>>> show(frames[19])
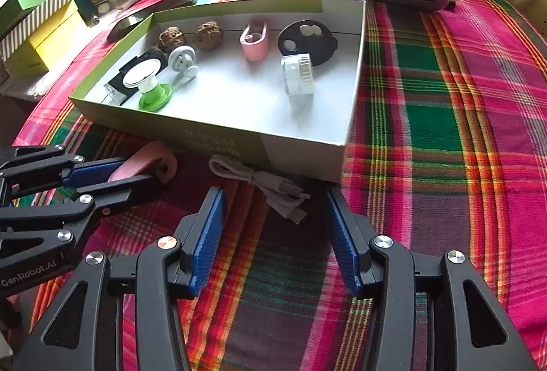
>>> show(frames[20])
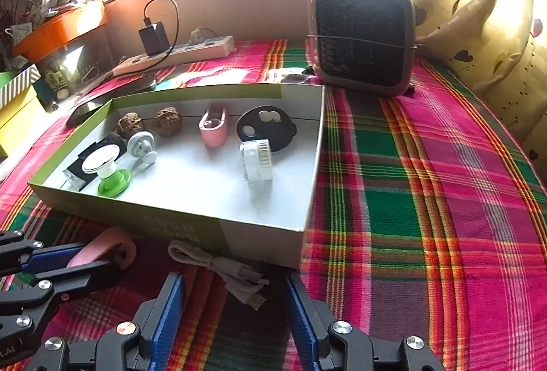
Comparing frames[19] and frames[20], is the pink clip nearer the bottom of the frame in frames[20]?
Yes.
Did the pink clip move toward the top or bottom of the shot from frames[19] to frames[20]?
Bottom.
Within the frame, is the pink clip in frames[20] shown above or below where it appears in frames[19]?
Below.
